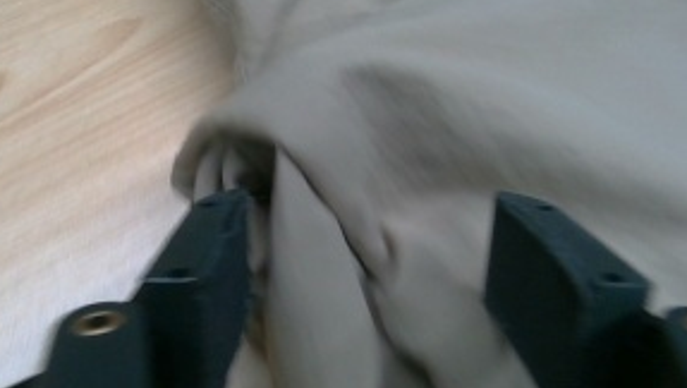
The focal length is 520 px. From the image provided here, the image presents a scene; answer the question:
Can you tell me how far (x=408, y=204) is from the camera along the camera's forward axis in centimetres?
15.5

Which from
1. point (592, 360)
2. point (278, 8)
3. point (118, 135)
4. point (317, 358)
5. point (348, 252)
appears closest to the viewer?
point (592, 360)

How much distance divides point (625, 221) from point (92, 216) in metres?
0.155

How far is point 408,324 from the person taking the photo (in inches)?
5.09

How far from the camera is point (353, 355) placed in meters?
0.120

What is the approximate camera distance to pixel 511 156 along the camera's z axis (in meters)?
0.150

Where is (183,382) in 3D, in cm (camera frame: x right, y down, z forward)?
(-2.3, 2.7, 7.3)

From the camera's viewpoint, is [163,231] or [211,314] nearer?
[211,314]

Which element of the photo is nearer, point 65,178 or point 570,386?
point 570,386

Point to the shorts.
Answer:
(530, 94)

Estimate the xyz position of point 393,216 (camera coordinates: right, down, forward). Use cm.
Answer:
(1.4, 0.7, 15.2)

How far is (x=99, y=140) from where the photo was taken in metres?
0.163

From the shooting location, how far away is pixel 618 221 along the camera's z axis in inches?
5.92

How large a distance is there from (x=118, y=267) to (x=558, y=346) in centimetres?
11.6

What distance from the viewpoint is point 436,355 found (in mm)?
123

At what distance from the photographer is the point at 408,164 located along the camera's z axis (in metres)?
0.157

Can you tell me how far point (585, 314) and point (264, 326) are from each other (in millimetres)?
80

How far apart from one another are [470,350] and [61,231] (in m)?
0.117
